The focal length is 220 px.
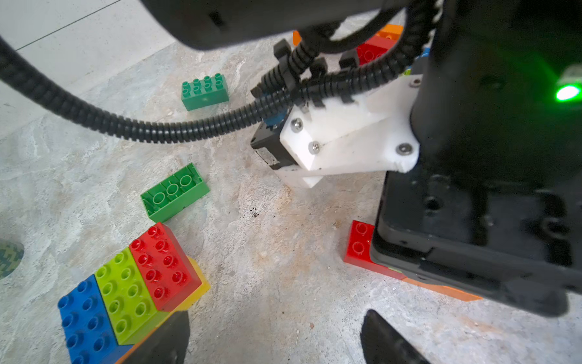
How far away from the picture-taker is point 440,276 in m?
0.116

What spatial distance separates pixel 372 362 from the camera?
0.272 ft

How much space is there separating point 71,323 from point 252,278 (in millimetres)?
134

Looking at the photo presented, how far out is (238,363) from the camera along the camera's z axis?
0.159m

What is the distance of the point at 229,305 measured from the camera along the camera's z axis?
0.181 m

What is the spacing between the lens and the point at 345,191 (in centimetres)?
22.7

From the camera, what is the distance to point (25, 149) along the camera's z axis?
0.301 m

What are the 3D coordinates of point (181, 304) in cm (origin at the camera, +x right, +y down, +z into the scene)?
(-8.9, 9.3, 16.7)

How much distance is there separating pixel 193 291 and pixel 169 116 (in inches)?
9.48

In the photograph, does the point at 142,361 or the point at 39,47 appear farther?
the point at 39,47

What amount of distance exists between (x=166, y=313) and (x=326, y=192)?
0.561ft

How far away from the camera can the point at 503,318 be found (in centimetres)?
16.4

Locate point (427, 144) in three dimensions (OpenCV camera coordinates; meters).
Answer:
(0.059, -0.015, 0.100)

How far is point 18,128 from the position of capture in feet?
1.135

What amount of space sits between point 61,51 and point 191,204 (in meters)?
0.362

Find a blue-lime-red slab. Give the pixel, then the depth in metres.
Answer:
(124, 293), 0.155 metres

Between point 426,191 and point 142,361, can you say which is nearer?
point 142,361

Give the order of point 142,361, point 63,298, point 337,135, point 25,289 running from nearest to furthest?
point 142,361 → point 337,135 → point 63,298 → point 25,289
